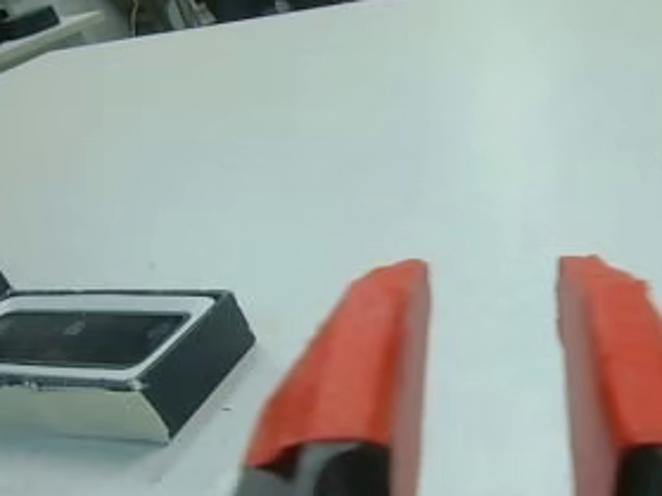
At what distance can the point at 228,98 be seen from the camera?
0.534 meters

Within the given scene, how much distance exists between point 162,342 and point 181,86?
0.428m

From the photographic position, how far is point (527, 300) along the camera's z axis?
0.206m

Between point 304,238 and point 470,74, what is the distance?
18.0 cm

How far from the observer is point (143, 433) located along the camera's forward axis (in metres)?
0.213

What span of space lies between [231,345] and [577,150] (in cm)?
16.0

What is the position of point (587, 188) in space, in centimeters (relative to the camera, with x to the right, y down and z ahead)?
(9.4, -2.3, 25.6)

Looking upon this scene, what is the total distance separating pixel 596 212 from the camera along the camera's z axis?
238 mm

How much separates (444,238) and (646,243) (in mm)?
73

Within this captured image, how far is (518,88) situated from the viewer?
0.372 m

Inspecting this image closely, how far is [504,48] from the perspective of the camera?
44.4cm

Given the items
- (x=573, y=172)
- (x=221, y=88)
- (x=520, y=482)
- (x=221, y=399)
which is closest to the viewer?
(x=520, y=482)

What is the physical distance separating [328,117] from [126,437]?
0.828 ft

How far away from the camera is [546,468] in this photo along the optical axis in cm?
14.8

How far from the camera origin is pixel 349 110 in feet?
1.401

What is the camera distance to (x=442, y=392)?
18.3 centimetres

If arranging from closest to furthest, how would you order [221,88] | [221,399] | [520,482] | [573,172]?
[520,482] < [221,399] < [573,172] < [221,88]

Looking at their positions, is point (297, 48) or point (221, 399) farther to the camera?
point (297, 48)

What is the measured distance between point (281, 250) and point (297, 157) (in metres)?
0.100

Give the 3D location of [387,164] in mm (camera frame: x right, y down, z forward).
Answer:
(27, -38, 337)

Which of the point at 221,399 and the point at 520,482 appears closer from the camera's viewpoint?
the point at 520,482

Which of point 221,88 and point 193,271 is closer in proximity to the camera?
point 193,271

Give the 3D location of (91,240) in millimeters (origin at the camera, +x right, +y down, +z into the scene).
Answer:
(-110, -1, 368)
